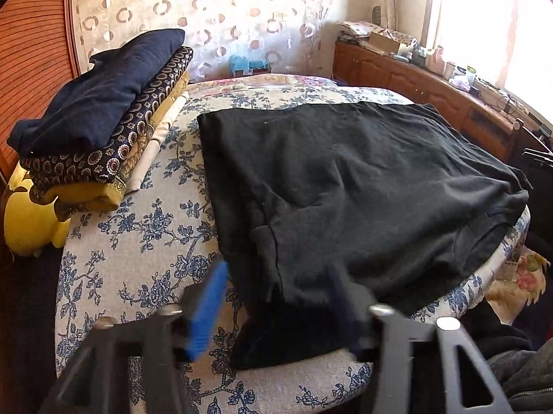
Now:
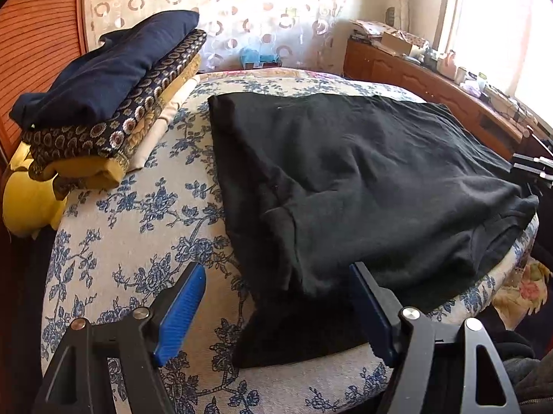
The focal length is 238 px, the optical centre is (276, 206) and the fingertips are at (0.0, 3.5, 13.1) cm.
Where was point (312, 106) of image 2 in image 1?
[298, 118]
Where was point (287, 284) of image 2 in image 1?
[269, 298]
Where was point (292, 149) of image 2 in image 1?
[279, 165]
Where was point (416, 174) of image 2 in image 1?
[400, 180]
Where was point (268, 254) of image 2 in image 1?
[256, 269]
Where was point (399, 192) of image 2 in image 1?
[383, 201]
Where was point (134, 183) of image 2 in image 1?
[132, 205]
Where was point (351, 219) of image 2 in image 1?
[335, 231]
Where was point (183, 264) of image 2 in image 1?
[182, 279]
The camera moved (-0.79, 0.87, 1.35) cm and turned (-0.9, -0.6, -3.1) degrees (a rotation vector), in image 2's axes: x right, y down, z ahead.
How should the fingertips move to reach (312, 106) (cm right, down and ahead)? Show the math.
Same point in image 1: (298, 118)
Lens distortion: small
Without the rotation = (298, 118) rotated by (0.9, 0.6, 3.1) degrees = (306, 115)
Disparity in y = 115 - 106 = 9 px, too small to triangulate
Estimated depth: about 28.2 cm
Right of the camera: about 4.5 cm
Down from the camera: about -12.8 cm
From the fingertips = (right, down, depth) - fingertips = (4.5, -12.8, 28.2) - (0.0, 3.5, 13.1) = (4.5, -16.3, 15.1) cm
Between the fingers? no
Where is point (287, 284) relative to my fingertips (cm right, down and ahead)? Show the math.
Same point in image 1: (269, 298)
Lens distortion: too large to triangulate
Estimated depth: about 9.8 cm
Right of the camera = (x - centre x) * depth / focal length = (287 - 276) * 9.8 / 238 = 0.5 cm
Down from the camera = (y - centre y) * depth / focal length = (284 - 206) * 9.8 / 238 = 3.2 cm
From the fingertips = (right, down, depth) - fingertips = (0.5, 3.2, 9.8) - (0.0, 3.5, 13.1) = (0.5, -0.3, -3.3) cm
Between the fingers? maybe
